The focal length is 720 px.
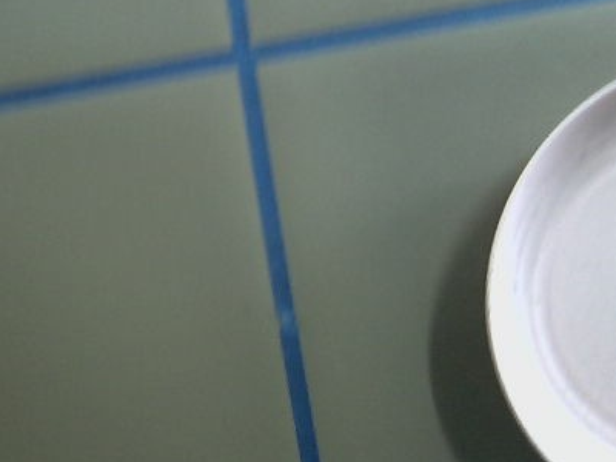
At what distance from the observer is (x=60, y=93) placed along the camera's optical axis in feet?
1.203

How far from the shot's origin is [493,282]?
0.354 m

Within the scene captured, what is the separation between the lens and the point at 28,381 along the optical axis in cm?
35.8

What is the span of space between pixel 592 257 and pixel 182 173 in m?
0.213

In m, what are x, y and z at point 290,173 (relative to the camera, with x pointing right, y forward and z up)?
(-0.009, 0.372, 0.030)

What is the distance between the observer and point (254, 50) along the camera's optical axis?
14.71 inches

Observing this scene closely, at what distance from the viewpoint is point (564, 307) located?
1.230 ft

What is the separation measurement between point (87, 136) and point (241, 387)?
15.2 cm

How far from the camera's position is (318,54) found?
376 millimetres

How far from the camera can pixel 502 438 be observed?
0.373 meters

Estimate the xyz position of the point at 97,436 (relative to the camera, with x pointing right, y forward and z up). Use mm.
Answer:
(-109, 359, -107)

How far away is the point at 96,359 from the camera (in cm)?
36.1

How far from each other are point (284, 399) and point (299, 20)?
0.639 feet

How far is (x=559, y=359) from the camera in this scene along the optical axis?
371 mm

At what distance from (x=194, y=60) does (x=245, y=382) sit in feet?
0.552

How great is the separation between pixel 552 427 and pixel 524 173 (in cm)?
12.4

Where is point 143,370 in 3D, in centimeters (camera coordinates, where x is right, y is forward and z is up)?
(-8.5, 36.2, -7.2)
